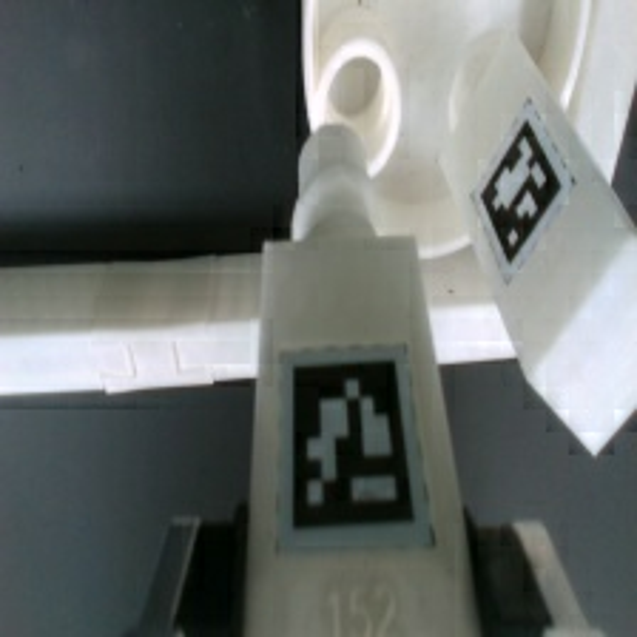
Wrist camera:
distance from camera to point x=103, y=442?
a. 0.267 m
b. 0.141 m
a.
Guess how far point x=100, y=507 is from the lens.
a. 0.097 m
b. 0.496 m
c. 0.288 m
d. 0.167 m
c.
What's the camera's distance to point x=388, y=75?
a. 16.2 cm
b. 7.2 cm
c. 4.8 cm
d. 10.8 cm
a.
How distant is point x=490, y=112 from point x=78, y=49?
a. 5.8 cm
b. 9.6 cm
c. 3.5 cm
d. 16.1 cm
d.
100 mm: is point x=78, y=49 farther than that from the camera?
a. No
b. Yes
b.
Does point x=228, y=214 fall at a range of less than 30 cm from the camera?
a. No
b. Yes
b.
